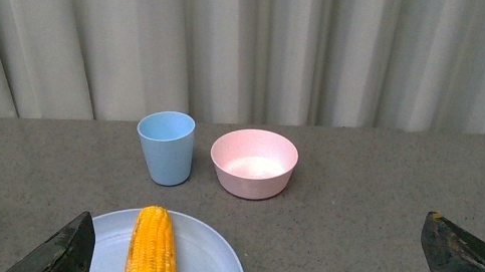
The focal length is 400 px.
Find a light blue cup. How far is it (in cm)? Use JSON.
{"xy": [160, 142], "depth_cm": 51.3}
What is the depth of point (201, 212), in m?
0.516
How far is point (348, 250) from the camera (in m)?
0.457
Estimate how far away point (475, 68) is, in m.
0.662
